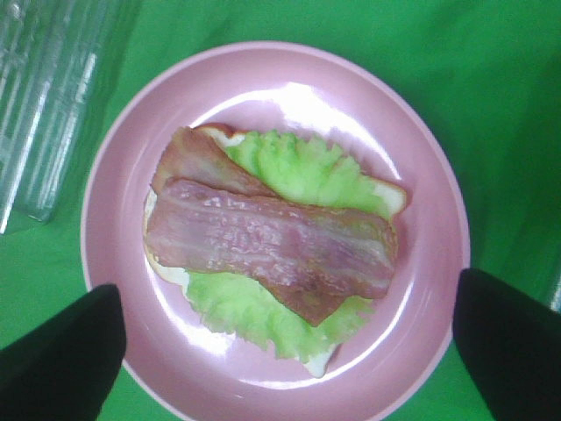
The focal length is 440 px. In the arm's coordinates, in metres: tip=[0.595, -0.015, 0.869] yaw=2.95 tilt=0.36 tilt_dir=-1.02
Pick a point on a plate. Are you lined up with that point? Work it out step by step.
Plate: pixel (264, 85)
Going straight down, the gripper lands at: (325, 238)
Gap right in the picture: about -0.038 m
Gap up in the picture: about 0.078 m
Picture right, in the arm's axes = (cos(yaw), sin(yaw)) = (cos(2.95), sin(2.95)) = (-0.982, 0.190)
Picture up, in the arm's axes = (-sin(yaw), cos(yaw)) = (-0.190, -0.982)
Move = gap right * picture right + gap up * picture up = -0.038 * (-0.982, 0.190) + 0.078 * (-0.190, -0.982) = (0.022, -0.084) m
New position = tip + move = (0.595, -0.015) + (0.022, -0.084) = (0.617, -0.099) m
Length of the move = sqrt(0.022^2 + (-0.084)^2) = 0.087 m
Lined up (within 0.02 m)? 0.087 >= 0.02, so no
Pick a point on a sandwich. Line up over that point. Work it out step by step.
Sandwich: pixel (272, 228)
Going straight down, the gripper lands at: (325, 238)
Gap right in the picture: about -0.026 m
Gap up in the picture: about 0.004 m
Picture right, in the arm's axes = (cos(yaw), sin(yaw)) = (cos(2.95), sin(2.95)) = (-0.982, 0.190)
Picture up, in the arm's axes = (-sin(yaw), cos(yaw)) = (-0.190, -0.982)
Move = gap right * picture right + gap up * picture up = -0.026 * (-0.982, 0.190) + 0.004 * (-0.190, -0.982) = (0.025, -0.009) m
New position = tip + move = (0.595, -0.015) + (0.025, -0.009) = (0.620, -0.024) m
Length of the move = sqrt(0.025^2 + (-0.009)^2) = 0.027 m
Lined up before moving (within 0.02 m)? 0.027 >= 0.02, so no
